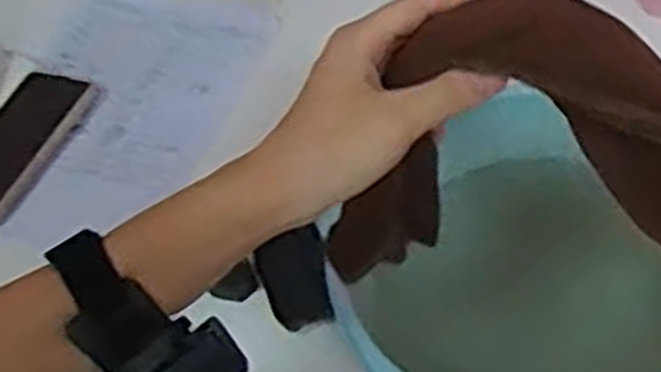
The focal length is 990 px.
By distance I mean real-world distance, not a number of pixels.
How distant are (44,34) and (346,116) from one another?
0.577 m

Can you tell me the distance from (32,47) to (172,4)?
0.431 feet

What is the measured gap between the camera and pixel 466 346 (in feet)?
2.279

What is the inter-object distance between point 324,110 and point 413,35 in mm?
54

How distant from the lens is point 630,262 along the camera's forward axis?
2.298 feet

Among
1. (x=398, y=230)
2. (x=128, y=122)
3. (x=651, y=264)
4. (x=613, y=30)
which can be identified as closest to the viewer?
(x=613, y=30)

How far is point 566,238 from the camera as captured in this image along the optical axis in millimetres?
709

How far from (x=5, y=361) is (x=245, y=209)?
0.119m

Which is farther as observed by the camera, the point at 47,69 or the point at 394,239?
the point at 47,69

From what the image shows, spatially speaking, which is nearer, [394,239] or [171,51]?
[394,239]

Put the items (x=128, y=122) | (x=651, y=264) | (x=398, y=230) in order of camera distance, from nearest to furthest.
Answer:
1. (x=398, y=230)
2. (x=651, y=264)
3. (x=128, y=122)

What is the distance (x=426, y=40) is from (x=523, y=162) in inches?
11.40

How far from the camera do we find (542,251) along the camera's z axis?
708 millimetres

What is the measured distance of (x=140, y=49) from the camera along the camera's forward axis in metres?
0.929

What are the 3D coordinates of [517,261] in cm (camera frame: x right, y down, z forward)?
(13.5, 5.5, 70.7)

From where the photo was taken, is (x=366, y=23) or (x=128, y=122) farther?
(x=128, y=122)

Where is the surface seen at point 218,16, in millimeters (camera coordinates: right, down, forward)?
(-103, -159, 952)

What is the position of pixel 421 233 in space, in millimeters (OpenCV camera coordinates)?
(49, 26, 534)

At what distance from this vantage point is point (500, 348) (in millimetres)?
696

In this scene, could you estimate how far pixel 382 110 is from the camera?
448mm

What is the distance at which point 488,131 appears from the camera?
2.328ft

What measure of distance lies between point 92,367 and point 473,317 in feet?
1.063

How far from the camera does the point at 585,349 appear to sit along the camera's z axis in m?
0.696
